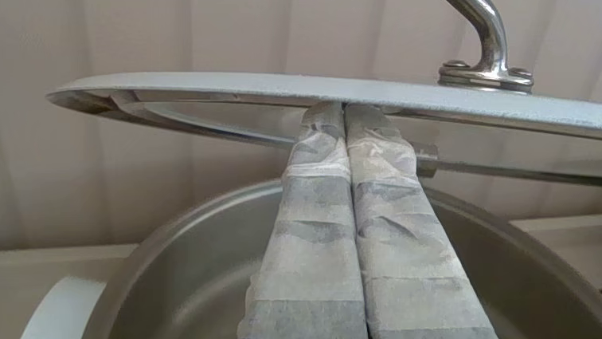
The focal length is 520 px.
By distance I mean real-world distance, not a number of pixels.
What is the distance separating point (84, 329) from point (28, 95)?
0.636 ft

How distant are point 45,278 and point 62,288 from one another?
0.130m

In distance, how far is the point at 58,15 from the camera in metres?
0.369

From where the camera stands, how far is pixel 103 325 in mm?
289

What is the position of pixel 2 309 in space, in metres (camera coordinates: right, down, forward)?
(-0.239, 0.112, 0.422)

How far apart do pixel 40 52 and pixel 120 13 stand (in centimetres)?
6.5

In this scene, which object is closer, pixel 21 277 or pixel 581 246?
pixel 21 277

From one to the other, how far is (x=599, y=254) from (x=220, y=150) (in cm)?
39.2

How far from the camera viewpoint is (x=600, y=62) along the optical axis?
46.5 cm

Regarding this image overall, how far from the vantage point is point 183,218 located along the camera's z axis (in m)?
0.360

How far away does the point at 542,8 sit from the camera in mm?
426

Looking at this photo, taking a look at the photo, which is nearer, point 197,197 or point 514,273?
point 514,273

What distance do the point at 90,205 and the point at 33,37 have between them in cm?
15.4

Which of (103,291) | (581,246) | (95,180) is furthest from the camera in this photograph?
(581,246)

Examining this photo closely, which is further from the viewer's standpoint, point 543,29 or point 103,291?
point 543,29

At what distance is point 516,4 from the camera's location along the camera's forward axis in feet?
1.381

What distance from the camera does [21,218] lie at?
1.494 feet

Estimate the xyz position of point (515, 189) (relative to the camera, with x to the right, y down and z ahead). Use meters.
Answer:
(0.221, 0.020, 0.538)

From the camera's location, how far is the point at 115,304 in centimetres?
30.1

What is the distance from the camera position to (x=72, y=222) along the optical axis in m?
0.466

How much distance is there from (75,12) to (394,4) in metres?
0.240

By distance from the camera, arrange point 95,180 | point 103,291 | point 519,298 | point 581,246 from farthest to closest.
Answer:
point 581,246
point 95,180
point 519,298
point 103,291

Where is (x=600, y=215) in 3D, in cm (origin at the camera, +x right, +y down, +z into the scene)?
(31.7, 4.9, 55.4)
